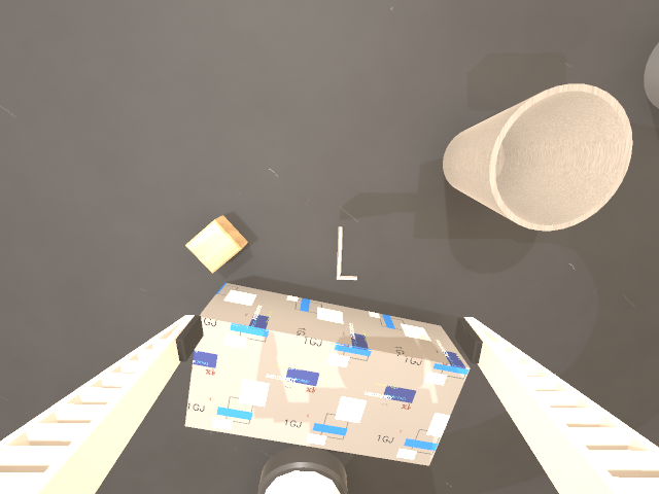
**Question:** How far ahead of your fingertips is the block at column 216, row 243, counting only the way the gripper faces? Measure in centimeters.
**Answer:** 11.4 centimeters more.

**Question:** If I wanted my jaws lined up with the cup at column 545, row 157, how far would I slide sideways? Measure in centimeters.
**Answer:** I'd say 13.6 centimeters right.

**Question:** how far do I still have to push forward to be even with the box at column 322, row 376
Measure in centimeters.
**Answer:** Close to 7.5 centimeters.

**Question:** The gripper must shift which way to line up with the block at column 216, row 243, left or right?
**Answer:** Hmm, left.

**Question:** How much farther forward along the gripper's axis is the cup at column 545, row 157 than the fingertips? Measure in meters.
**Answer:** 0.101 meters forward.

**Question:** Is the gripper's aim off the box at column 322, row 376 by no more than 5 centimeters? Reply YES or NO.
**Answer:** NO

